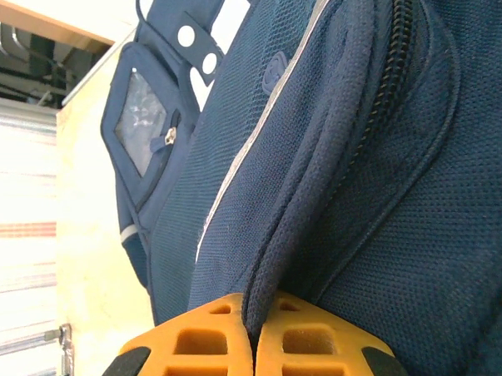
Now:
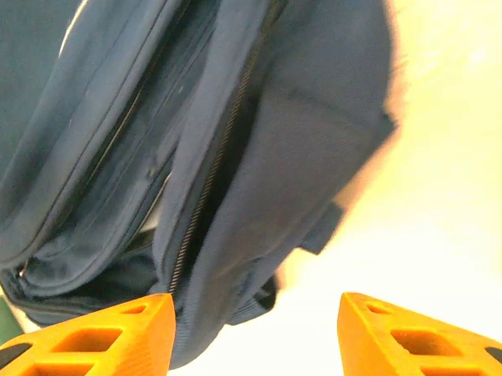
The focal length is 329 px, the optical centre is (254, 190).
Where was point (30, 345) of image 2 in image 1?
on the gripper
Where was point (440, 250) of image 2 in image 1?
out of view
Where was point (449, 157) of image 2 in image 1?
out of view
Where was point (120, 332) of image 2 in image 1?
on the gripper
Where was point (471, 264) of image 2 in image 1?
out of view
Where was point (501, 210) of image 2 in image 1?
out of view
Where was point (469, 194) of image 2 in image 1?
out of view
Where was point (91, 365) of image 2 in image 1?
on the gripper
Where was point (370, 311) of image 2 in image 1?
on the gripper
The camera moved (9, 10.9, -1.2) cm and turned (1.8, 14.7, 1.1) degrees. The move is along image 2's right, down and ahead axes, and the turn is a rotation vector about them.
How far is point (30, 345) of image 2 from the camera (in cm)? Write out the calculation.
In image 1: it moves with the camera, so can't triangulate
Depth ~ 6.4 cm
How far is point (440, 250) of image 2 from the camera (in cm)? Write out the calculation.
In image 1: out of view, so can't triangulate
Depth ~ 14.2 cm
